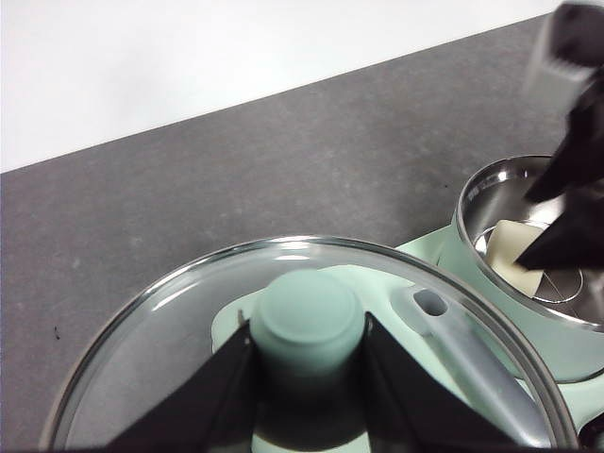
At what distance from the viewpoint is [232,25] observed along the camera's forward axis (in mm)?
563

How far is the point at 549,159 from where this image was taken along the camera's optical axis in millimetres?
338

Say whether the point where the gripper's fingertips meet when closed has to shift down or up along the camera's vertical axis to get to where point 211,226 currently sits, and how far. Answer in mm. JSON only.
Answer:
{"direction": "up", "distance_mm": 28}

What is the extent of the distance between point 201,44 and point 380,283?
495 millimetres

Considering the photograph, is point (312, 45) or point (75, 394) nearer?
point (75, 394)

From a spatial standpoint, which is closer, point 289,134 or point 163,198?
point 163,198

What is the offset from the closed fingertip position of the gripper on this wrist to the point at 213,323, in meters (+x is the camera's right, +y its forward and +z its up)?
(-0.037, 0.035, -0.011)

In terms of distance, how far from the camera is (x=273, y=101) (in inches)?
25.90

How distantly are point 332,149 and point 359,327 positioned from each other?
496 mm

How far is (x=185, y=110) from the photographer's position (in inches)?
24.29

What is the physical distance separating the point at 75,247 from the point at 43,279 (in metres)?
0.046

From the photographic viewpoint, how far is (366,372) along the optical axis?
9.6 centimetres

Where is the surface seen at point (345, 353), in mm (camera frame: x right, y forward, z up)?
(9, 100, -30)

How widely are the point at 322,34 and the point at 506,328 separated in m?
0.581

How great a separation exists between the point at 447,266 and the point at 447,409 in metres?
0.289

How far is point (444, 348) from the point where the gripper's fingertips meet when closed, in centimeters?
6.2

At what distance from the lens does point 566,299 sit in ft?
1.177

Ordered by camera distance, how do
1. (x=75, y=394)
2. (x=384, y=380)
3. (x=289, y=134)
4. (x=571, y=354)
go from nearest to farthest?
(x=384, y=380) < (x=75, y=394) < (x=571, y=354) < (x=289, y=134)

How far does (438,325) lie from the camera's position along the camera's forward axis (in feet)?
0.541

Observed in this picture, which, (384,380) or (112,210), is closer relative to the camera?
(384,380)

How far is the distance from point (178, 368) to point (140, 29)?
18.92 inches

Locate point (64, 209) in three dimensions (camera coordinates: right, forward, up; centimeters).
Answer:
(-29.2, 51.6, 2.0)

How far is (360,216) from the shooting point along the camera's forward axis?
504 millimetres

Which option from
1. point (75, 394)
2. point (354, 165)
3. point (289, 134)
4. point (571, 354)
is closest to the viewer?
point (75, 394)

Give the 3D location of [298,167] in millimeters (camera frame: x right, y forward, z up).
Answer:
(-14, 560, 78)

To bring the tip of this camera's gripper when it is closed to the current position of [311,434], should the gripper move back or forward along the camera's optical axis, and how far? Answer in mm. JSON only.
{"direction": "back", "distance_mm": 25}

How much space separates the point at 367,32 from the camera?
26.54 inches
